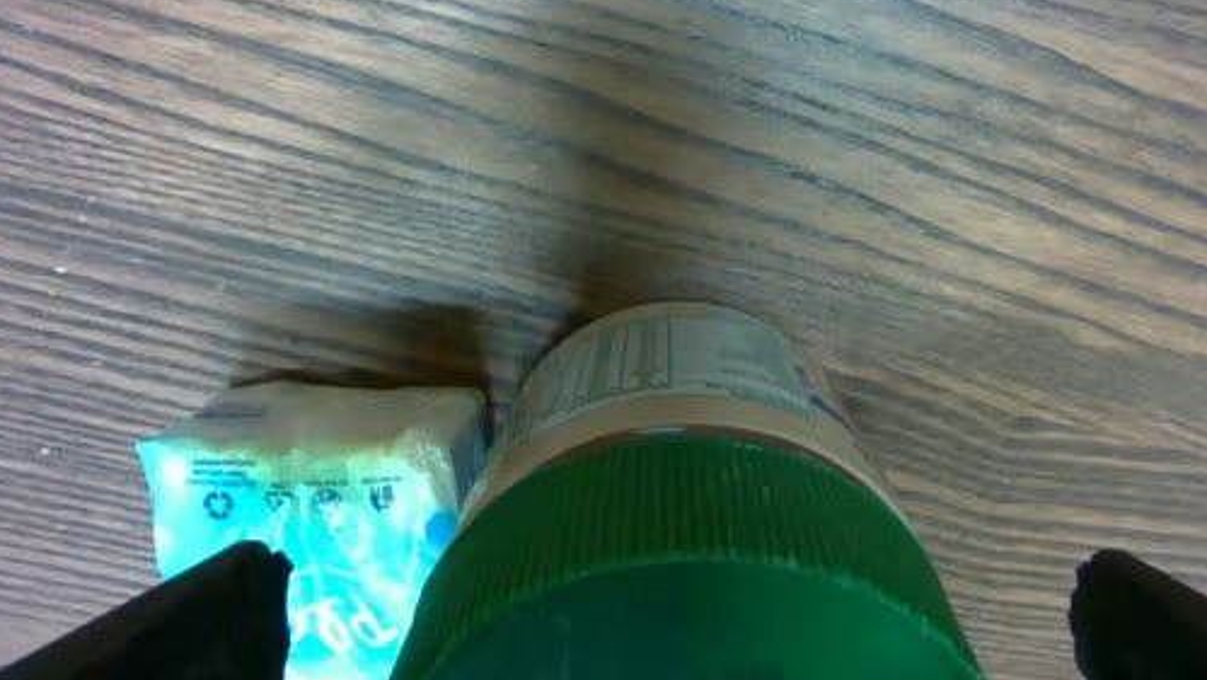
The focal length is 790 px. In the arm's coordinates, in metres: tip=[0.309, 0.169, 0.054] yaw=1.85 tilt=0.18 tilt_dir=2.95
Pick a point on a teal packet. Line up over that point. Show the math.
Teal packet: pixel (327, 473)
Going straight down, the gripper lands at: (698, 586)
Offset right in the picture ~ -0.057 m
Offset up in the picture ~ -0.001 m
Picture right, in the arm's axes = (cos(yaw), sin(yaw)) = (cos(1.85), sin(1.85)) = (-0.276, 0.961)
Picture up, in the arm's axes = (-sin(yaw), cos(yaw)) = (-0.961, -0.276)
Move = offset right * picture right + offset up * picture up = -0.057 * (-0.276, 0.961) + (-0.001) * (-0.961, -0.276) = (0.017, -0.055) m
Target = tip + move = (0.309, 0.169) + (0.017, -0.055) = (0.326, 0.114) m
Length of the move = sqrt(0.017**2 + (-0.055)**2) = 0.058 m
Lined up already (within 0.02 m)? 0.058 >= 0.02, so no
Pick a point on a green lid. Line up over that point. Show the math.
Green lid: pixel (688, 591)
Going straight down, the gripper lands at: (698, 586)
Offset right in the picture ~ -0.002 m
Offset up in the picture ~ 0.011 m
Picture right, in the arm's axes = (cos(yaw), sin(yaw)) = (cos(1.85), sin(1.85)) = (-0.276, 0.961)
Picture up, in the arm's axes = (-sin(yaw), cos(yaw)) = (-0.961, -0.276)
Move = offset right * picture right + offset up * picture up = -0.002 * (-0.276, 0.961) + 0.011 * (-0.961, -0.276) = (-0.010, -0.005) m
Target = tip + move = (0.309, 0.169) + (-0.010, -0.005) = (0.299, 0.164) m
Length of the move = sqrt((-0.010)**2 + (-0.005)**2) = 0.011 m
Lined up already (within 0.02 m)? 0.011 < 0.02, so yes
